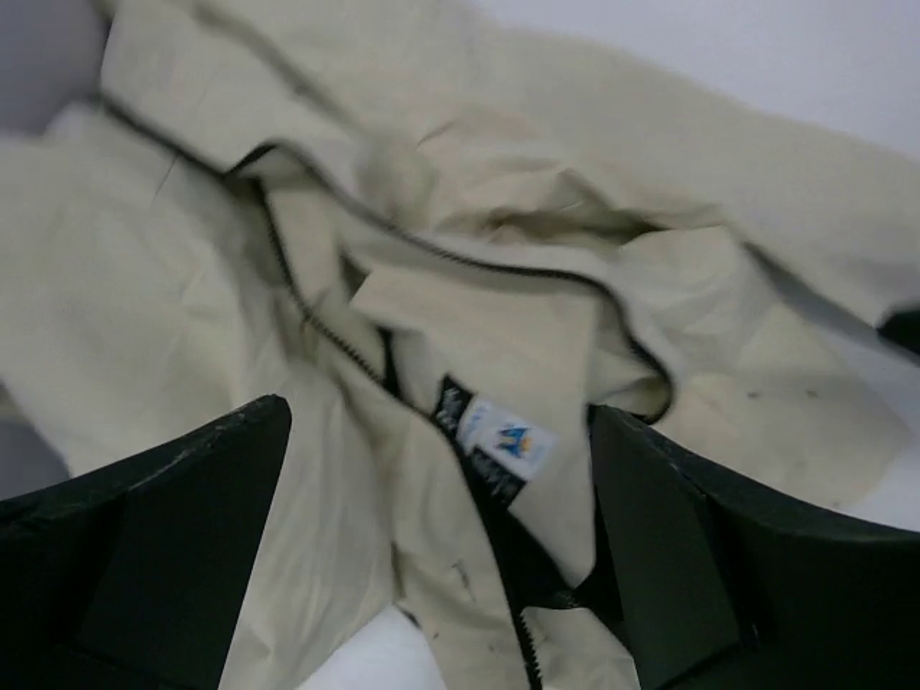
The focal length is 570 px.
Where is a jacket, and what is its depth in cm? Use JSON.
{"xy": [331, 258], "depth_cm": 28.4}
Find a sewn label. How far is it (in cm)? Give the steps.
Location: (506, 449)
Edges: (434, 418), (536, 473)
Apparent size = √((536 - 434)² + (473 - 418)²) = 116 px
Actual size ≈ 6.1 cm
Distance from the camera = focal length · actual size / apparent size = 570 · 6.1 / 116 = 30.0 cm
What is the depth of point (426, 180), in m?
0.318
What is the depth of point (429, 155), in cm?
31.7
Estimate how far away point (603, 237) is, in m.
0.343
